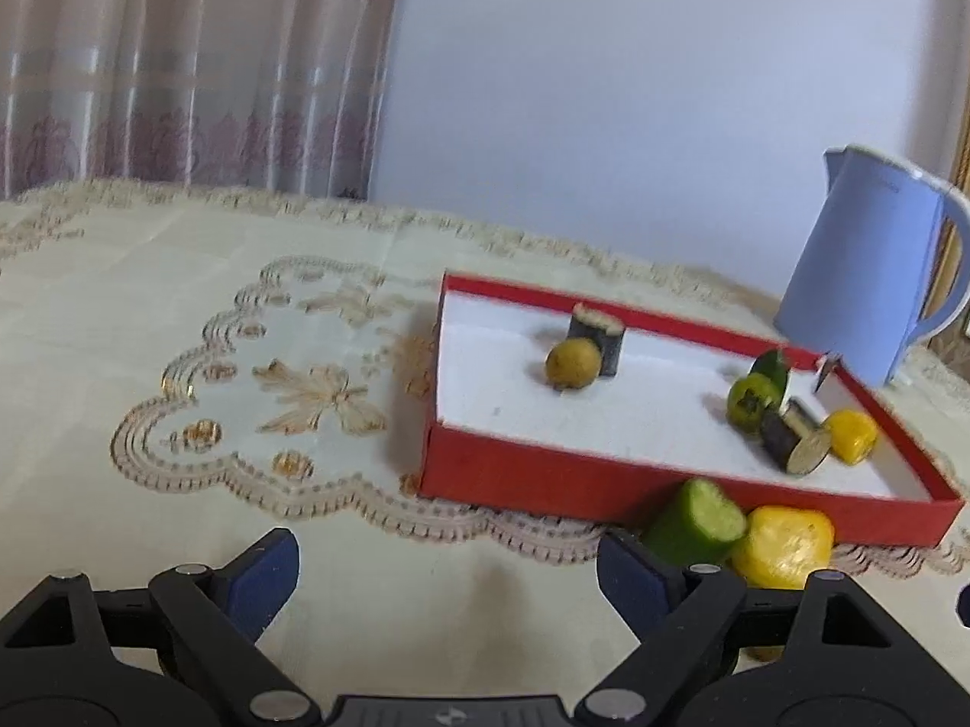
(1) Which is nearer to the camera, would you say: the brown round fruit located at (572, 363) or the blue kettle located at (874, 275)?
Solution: the brown round fruit
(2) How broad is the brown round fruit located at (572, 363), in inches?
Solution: around 1.2 inches
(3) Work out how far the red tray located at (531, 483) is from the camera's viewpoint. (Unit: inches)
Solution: around 8.5 inches
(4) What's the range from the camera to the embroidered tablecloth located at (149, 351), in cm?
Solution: around 27.9 centimeters
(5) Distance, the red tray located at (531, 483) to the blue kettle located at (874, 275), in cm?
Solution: around 47.5 centimeters
